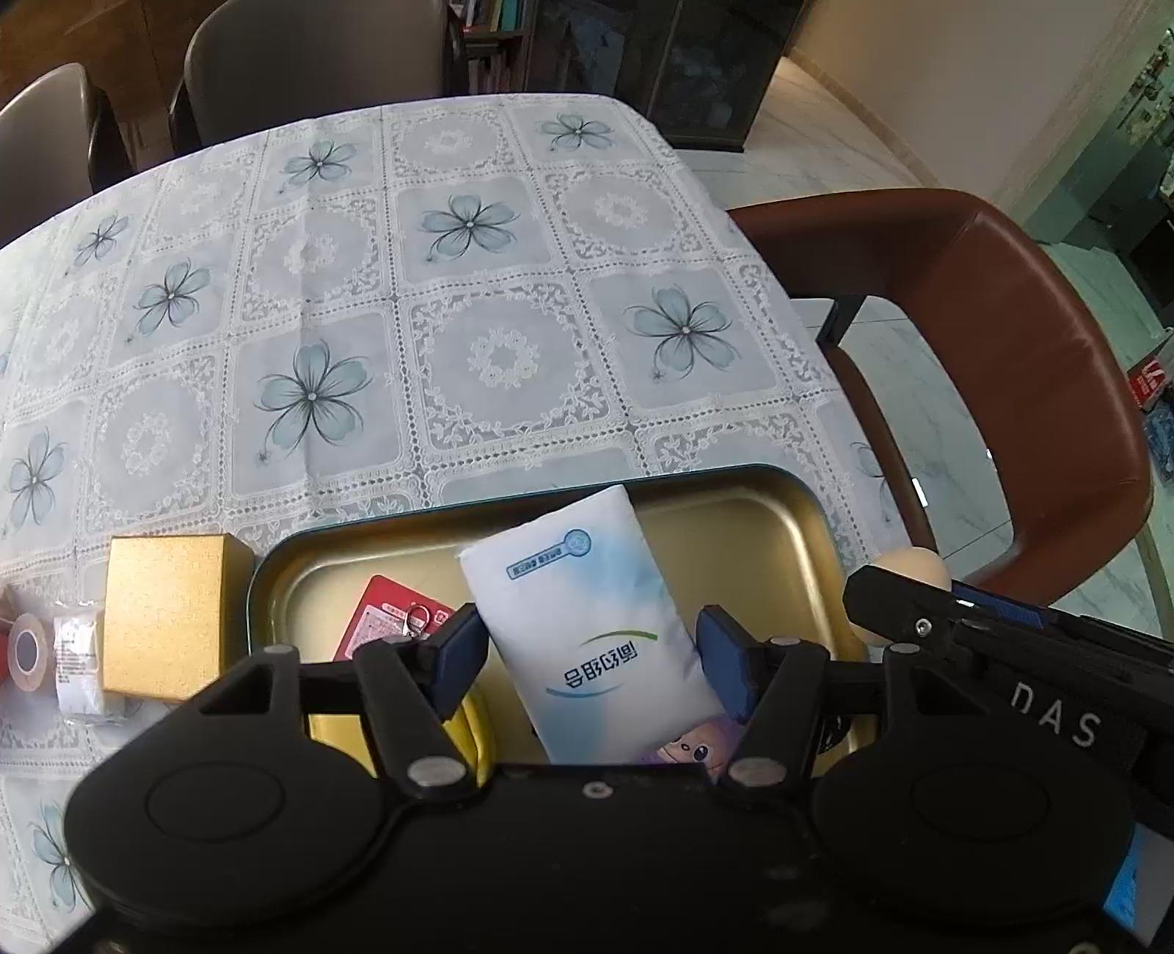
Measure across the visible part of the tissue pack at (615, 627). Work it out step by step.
Actual size: about 4.6 cm
Endpoints: (510, 675), (673, 602)
Size in the image = sqrt((673 - 510)^2 + (675 - 602)^2) = 179 px
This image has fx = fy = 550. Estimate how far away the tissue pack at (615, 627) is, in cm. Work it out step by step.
Depth = focal length * actual size / size in the image = 550 * 4.6 / 179 = 14.1 cm
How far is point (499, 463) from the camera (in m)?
0.309
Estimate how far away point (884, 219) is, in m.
0.578
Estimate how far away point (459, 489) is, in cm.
29.8
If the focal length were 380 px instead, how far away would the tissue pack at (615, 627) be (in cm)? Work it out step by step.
Depth = focal length * actual size / size in the image = 380 * 4.6 / 179 = 9.8 cm
